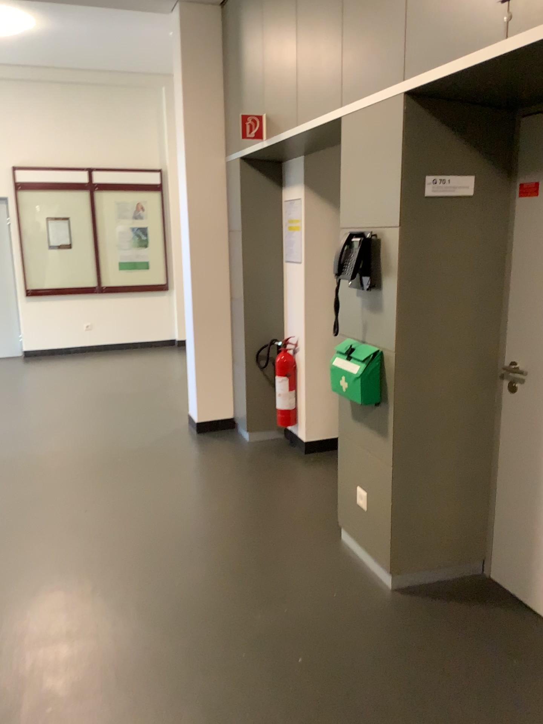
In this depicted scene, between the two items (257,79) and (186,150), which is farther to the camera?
(186,150)

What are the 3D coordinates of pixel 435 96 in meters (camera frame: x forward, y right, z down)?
(2.26, 0.62, -0.97)

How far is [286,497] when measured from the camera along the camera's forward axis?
3.68 meters

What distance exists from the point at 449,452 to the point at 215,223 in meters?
2.60

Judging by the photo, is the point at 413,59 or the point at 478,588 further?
the point at 478,588

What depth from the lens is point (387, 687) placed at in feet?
7.00

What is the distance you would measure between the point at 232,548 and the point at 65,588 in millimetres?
813

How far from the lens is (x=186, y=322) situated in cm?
467

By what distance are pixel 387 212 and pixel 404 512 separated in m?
1.28

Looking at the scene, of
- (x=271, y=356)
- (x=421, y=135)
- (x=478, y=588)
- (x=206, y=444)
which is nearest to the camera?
(x=421, y=135)

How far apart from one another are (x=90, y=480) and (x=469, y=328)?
2641 millimetres

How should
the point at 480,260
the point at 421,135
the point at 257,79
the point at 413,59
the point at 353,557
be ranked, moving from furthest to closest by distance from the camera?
the point at 257,79 → the point at 353,557 → the point at 480,260 → the point at 421,135 → the point at 413,59

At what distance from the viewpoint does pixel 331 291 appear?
3.96 meters

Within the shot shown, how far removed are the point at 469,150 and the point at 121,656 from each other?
239 cm

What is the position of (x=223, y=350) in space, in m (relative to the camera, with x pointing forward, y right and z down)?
(4.58, -0.36, -0.03)

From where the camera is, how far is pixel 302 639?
94.2 inches

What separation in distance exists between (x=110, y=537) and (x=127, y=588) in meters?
0.52

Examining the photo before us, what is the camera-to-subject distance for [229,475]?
159 inches

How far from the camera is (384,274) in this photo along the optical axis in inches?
98.3

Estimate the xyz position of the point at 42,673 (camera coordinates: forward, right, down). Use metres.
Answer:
(2.22, -0.84, 1.18)

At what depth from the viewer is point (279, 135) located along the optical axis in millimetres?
3316

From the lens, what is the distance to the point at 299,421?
4.36 m

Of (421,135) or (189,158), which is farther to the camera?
(189,158)
